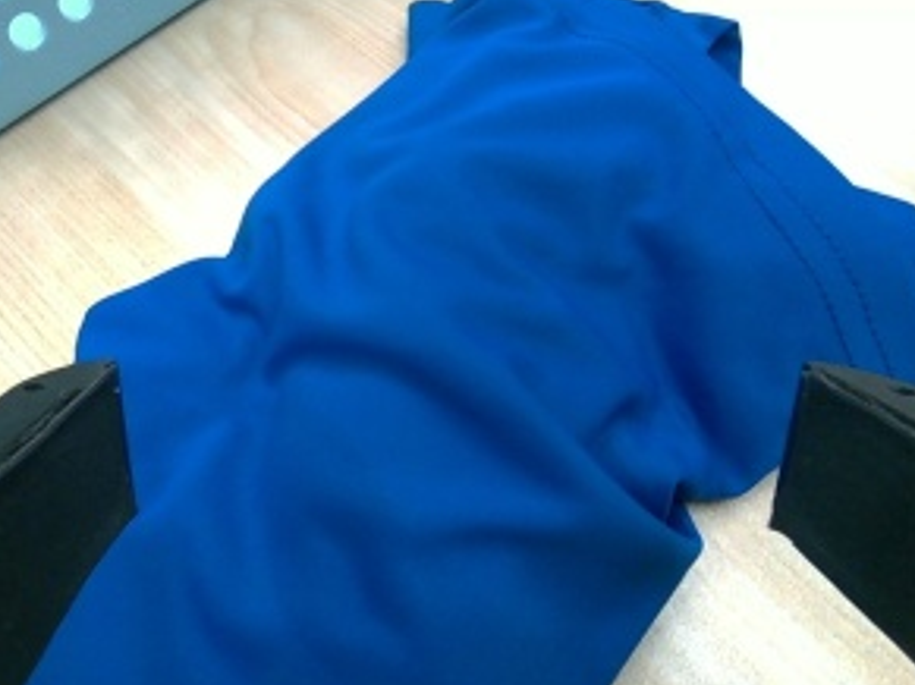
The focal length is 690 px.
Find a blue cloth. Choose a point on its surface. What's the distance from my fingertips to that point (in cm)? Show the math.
Where the fingertips would meet: pixel (439, 376), depth ≈ 11.2 cm
Blue cloth: pixel (510, 315), depth ≈ 12.7 cm
Ahead = object depth − fingertip depth = 12.7 − 11.2 = 1.5 cm
Right of the fingertips ≈ 1.4 cm
Down from the fingertips ≈ -1.0 cm
Total distance = √(ahead² + right² + down²) = √(1.5² + 1.4² + (-1.0)²) = 2.3 cm
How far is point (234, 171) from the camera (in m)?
0.181
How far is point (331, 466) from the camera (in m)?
0.119
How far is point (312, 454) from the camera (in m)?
0.122
